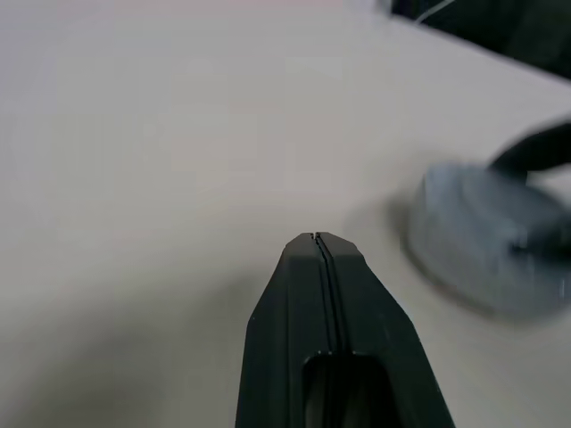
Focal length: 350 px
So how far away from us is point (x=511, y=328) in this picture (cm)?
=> 15.8
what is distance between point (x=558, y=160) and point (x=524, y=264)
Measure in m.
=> 0.070
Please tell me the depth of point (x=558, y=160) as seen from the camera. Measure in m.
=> 0.183
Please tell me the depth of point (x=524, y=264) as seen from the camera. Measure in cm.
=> 15.5
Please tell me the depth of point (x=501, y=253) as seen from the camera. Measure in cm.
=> 15.8
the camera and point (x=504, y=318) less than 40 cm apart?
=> yep
